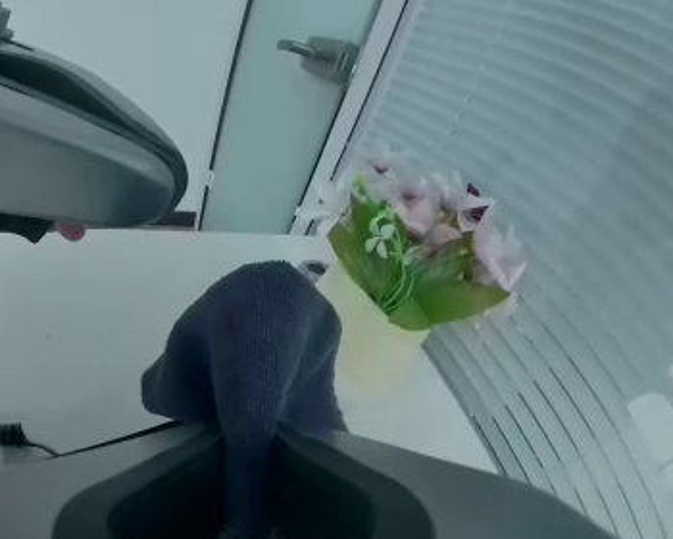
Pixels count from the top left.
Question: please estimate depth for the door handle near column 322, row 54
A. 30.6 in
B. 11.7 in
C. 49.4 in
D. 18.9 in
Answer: D.

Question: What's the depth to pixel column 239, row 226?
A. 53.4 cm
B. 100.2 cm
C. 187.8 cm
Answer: B.

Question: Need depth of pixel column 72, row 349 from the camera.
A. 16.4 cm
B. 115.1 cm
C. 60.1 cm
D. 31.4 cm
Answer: A.

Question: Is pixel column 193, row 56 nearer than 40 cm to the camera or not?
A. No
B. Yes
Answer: A.

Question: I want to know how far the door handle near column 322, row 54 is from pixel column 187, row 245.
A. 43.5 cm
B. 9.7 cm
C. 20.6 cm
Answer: A.

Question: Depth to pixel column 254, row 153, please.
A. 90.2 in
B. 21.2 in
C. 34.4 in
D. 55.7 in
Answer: C.

